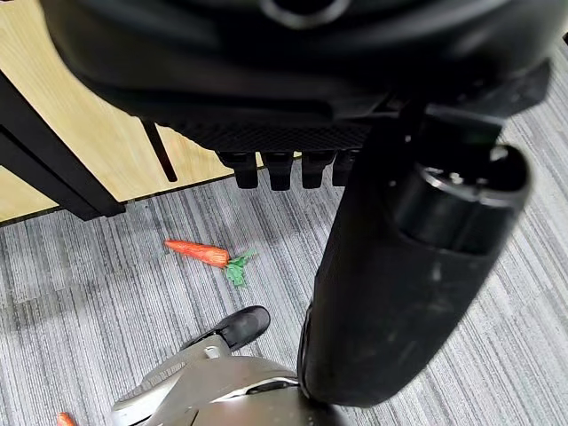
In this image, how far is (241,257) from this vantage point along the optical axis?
0.651 meters

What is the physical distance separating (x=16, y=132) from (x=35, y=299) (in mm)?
426

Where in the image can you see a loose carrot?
[205,254]

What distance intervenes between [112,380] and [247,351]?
0.280 meters

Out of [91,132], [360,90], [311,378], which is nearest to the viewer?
[360,90]

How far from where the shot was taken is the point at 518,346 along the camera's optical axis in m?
0.695

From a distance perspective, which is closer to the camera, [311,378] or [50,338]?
[311,378]

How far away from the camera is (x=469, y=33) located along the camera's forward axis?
0.040 meters

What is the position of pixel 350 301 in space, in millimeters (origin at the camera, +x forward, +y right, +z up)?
(66, 13, -19)

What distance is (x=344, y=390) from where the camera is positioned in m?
0.083

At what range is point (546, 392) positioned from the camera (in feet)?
2.199

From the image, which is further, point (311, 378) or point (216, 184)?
point (216, 184)

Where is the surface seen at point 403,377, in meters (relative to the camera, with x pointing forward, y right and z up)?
(0.077, 0.030, -0.043)

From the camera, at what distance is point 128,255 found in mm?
621

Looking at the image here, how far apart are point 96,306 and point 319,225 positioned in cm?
54.1

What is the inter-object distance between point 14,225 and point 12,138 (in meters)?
0.392

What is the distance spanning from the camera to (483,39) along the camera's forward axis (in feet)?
0.133

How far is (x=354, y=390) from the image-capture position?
0.082m
